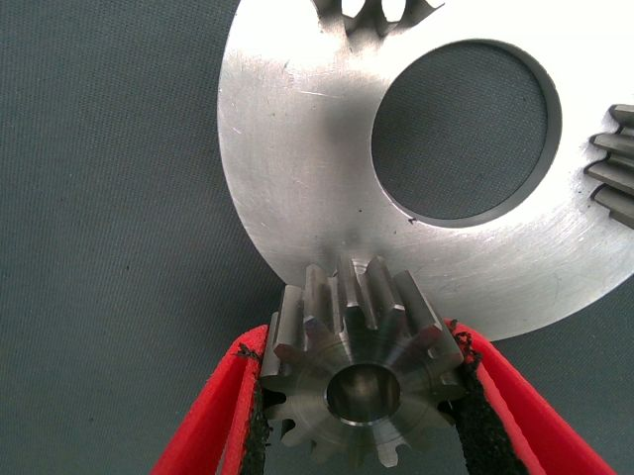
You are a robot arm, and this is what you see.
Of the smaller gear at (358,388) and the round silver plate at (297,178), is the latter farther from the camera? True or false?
True.
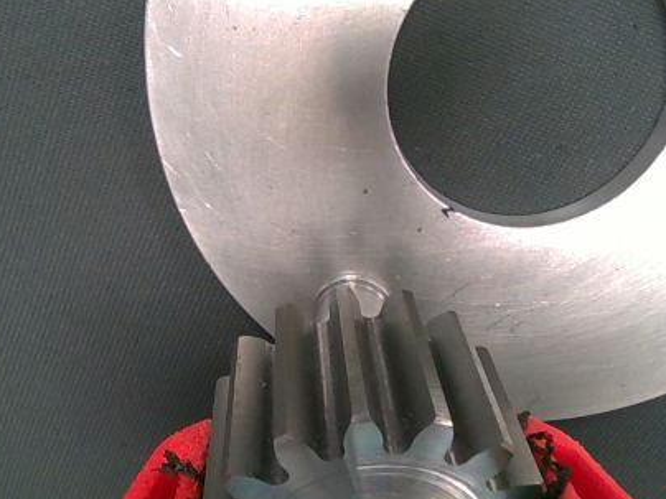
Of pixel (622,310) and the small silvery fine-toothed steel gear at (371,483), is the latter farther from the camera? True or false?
False.
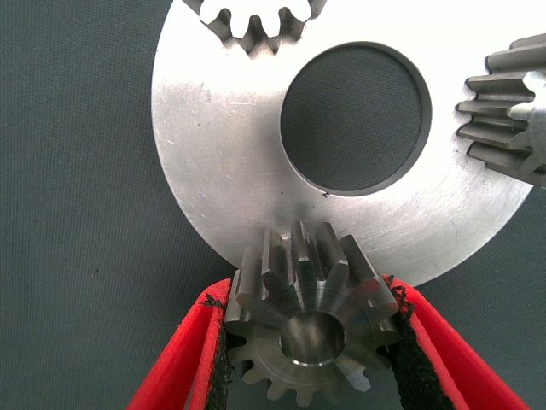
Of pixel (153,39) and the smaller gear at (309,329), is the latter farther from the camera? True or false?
False.
